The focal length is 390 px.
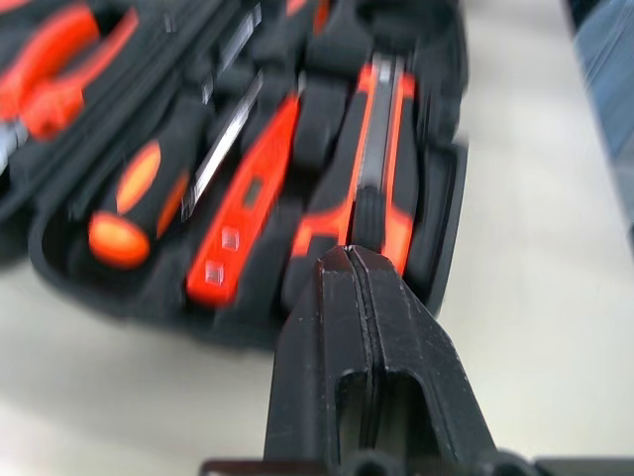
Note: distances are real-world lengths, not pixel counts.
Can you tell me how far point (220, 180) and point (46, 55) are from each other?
0.108 m

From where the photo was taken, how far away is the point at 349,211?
0.136 meters

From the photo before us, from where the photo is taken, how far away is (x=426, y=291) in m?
0.128

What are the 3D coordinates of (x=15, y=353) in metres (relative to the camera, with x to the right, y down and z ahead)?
(-0.103, 0.038, 0.132)

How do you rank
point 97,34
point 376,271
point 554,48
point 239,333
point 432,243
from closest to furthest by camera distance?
point 376,271
point 239,333
point 432,243
point 97,34
point 554,48

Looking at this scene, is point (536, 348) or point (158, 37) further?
point (158, 37)

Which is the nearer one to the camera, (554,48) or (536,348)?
(536,348)

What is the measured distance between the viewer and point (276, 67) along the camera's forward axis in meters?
0.196

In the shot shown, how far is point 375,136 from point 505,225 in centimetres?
7.3

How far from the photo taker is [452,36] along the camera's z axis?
0.217 meters

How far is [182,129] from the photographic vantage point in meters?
0.167

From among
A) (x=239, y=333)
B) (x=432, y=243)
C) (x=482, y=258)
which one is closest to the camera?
(x=239, y=333)

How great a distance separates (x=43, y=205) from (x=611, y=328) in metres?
0.219

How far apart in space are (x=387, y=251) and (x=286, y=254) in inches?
1.41

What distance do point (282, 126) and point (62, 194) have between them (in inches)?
3.55

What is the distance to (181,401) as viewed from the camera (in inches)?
4.99

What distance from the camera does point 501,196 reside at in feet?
0.611

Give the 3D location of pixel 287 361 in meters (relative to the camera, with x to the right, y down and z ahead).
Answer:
(-0.004, 0.018, 0.060)

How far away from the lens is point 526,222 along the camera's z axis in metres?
0.178

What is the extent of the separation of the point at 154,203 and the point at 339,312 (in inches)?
4.22

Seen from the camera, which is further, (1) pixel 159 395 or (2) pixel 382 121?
(2) pixel 382 121

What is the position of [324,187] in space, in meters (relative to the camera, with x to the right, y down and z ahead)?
(0.003, -0.020, 0.145)

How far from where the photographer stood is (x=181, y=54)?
190 millimetres
